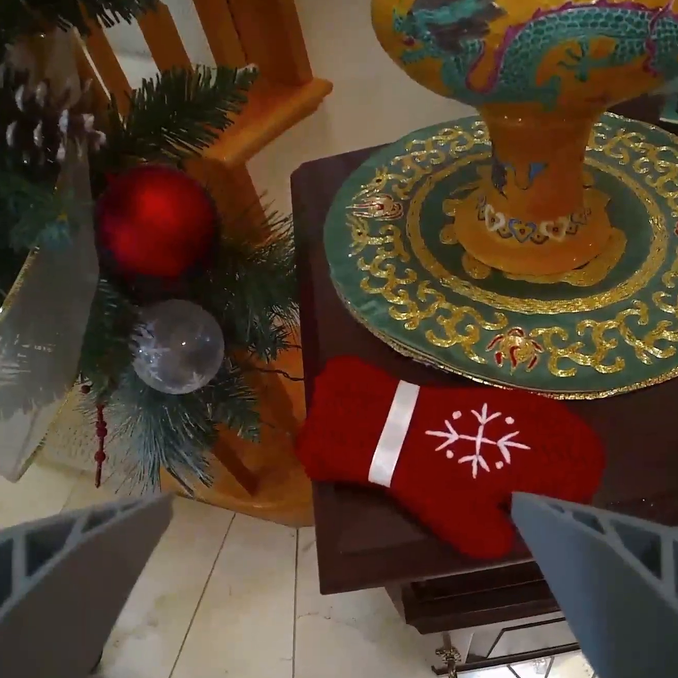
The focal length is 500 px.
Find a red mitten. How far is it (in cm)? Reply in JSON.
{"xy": [449, 449], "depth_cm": 20.5}
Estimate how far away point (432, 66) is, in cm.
18.3
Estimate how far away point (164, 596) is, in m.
0.899
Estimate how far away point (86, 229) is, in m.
0.284
